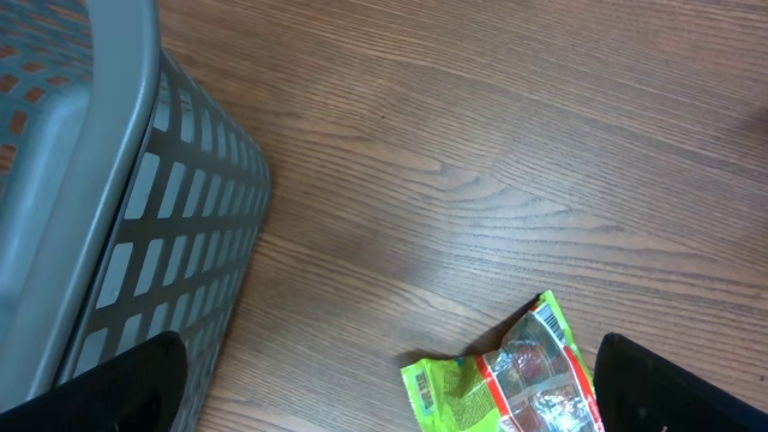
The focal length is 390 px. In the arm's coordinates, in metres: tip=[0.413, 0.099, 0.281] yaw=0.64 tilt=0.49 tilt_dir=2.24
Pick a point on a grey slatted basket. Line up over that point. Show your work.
Grey slatted basket: at (135, 174)
Where the gripper would land: (390, 263)
Offset right in the picture ≈ -0.072 m
Offset up in the picture ≈ 0.046 m
Picture right, in the arm's axes = (cos(yaw), sin(yaw)) = (cos(0.64), sin(0.64)) = (0.802, 0.597)
Picture up, in the arm's axes = (-sin(yaw), cos(yaw)) = (-0.597, 0.802)
Move = offset right × picture right + offset up × picture up = -0.072 × (0.802, 0.597) + 0.046 × (-0.597, 0.802) = (-0.085, -0.006) m
Goal = tip + move = (0.413, 0.099) + (-0.085, -0.006) = (0.328, 0.093) m
Distance to move = √((-0.085)² + (-0.006)²) = 0.085 m
Already lined up (within 0.02 m)? 0.085 ≥ 0.02, so no
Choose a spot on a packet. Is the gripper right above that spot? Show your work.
Packet: at (519, 389)
Where the gripper would land: (390, 263)
Offset right in the picture ≈ 0.113 m
Offset up in the picture ≈ -0.106 m
Picture right, in the arm's axes = (cos(yaw), sin(yaw)) = (cos(0.64), sin(0.64)) = (0.802, 0.597)
Picture up, in the arm's axes = (-sin(yaw), cos(yaw)) = (-0.597, 0.802)
Move = offset right × picture right + offset up × picture up = 0.113 × (0.802, 0.597) + (-0.106) × (-0.597, 0.802) = (0.154, -0.018) m
Goal = tip + move = (0.413, 0.099) + (0.154, -0.018) = (0.567, 0.081) m
Distance to move = √(0.154² + (-0.018)²) = 0.155 m
Lined up (within 0.02 m)? 0.155 ≥ 0.02, so no
